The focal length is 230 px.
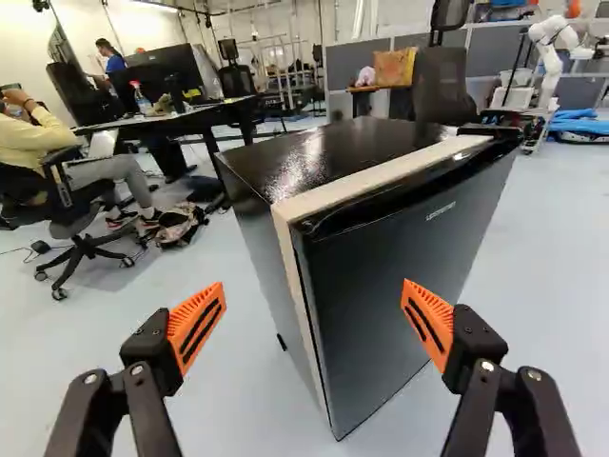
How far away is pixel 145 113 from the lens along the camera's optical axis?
1.58 meters

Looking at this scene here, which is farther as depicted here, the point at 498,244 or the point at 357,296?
the point at 498,244

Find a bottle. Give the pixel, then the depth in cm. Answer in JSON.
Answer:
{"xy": [142, 98], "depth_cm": 164.1}

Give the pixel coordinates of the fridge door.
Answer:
[396,305]

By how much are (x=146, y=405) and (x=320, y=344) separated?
295 millimetres

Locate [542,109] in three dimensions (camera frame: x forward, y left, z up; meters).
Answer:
(2.169, -2.270, 1.290)

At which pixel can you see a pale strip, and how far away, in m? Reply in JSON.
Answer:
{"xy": [362, 176], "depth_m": 0.320}

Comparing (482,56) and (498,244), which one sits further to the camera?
(482,56)

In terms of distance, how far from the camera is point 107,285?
138.8 centimetres

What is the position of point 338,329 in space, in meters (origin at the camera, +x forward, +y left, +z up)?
(0.352, -0.037, -0.141)

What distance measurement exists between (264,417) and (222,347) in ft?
1.13

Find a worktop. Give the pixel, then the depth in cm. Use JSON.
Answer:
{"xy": [194, 116], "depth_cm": 149.6}

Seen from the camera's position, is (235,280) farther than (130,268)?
No

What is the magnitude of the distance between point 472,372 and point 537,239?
1.76m

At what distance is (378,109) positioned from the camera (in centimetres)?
318.1

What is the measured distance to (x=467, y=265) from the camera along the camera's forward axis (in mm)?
552

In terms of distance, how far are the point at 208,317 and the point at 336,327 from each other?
23.3 cm

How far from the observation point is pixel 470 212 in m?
0.42

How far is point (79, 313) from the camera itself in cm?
122.1

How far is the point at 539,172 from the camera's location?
2.00 m

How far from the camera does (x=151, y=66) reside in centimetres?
153.4
